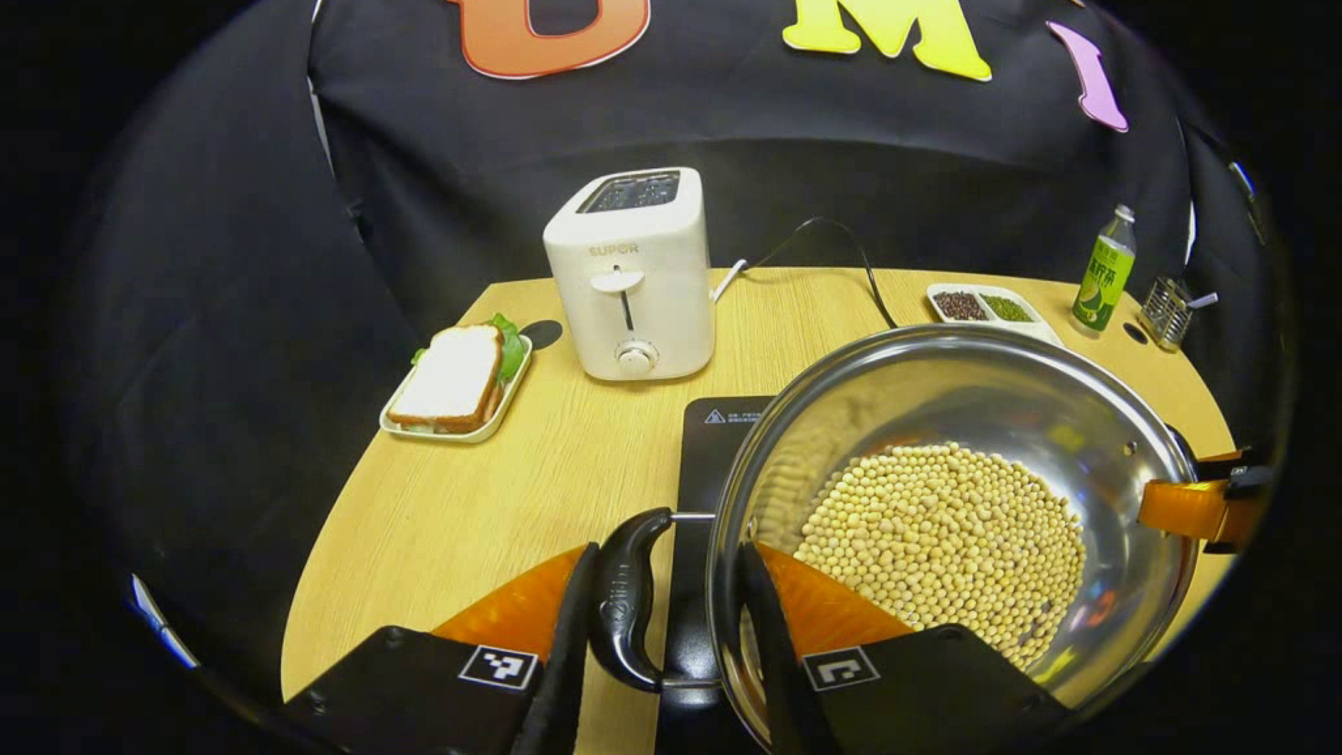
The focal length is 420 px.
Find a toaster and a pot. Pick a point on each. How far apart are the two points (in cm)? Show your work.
Toaster: pixel (626, 242), depth ≈ 25.8 cm
Pot: pixel (968, 385), depth ≈ 19.3 cm
Gap in the image plane ≈ 22.2 cm
Depth gap = 25.8 − 19.3 = 6.5 cm
Total distance = √(gap in the image plane² + depth gap²) = √(22.2² + 6.5²) = 23.1 cm
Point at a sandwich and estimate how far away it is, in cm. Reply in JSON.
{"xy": [469, 359], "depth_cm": 33.2}
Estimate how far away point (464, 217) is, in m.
0.513
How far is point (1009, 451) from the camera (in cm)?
19.4
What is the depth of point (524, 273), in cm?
58.0
